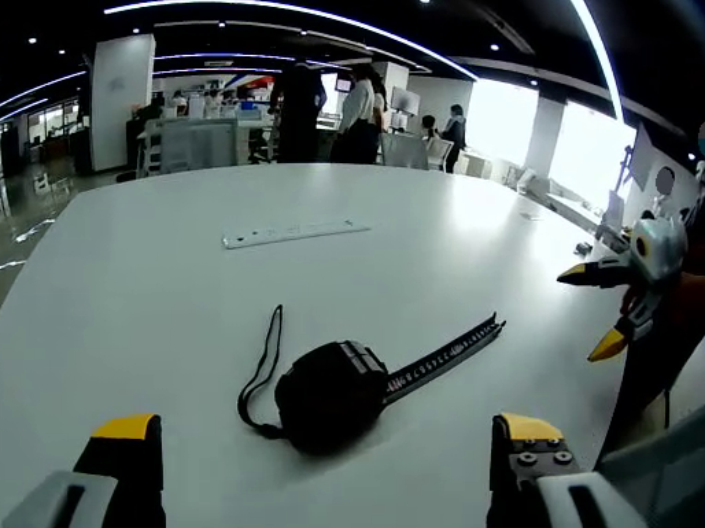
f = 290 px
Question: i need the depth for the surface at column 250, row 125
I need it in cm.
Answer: 265.5

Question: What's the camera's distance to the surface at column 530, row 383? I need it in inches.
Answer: 11.0

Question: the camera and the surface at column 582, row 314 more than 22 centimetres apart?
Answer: Yes

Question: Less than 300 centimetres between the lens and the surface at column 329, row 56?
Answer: No

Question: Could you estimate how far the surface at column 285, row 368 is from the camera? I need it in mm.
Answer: 264

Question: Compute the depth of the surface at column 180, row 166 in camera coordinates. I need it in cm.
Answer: 122.9

